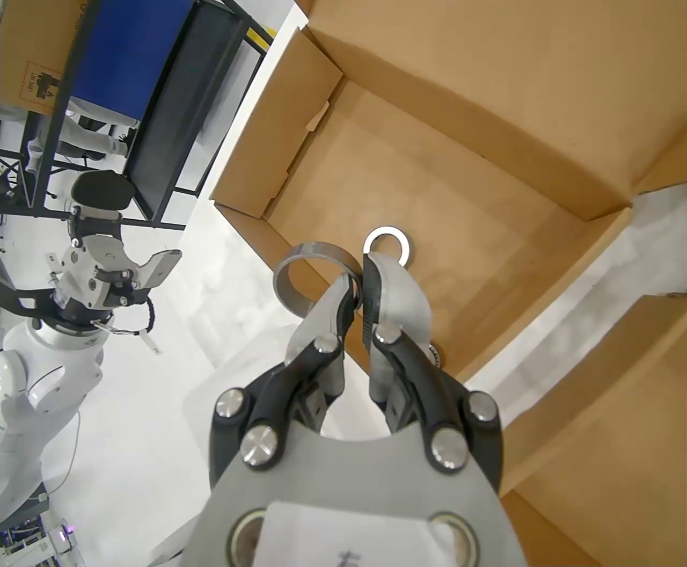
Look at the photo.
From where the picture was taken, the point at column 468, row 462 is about 6 cm away.
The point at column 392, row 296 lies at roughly 10 cm from the camera.
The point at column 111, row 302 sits 24 cm from the camera.
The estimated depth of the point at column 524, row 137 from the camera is 17 cm.
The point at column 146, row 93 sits 106 cm from the camera.
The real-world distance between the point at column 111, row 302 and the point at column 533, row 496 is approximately 45 cm.
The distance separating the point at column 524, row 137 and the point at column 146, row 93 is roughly 155 cm.
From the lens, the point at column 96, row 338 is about 27 cm away.
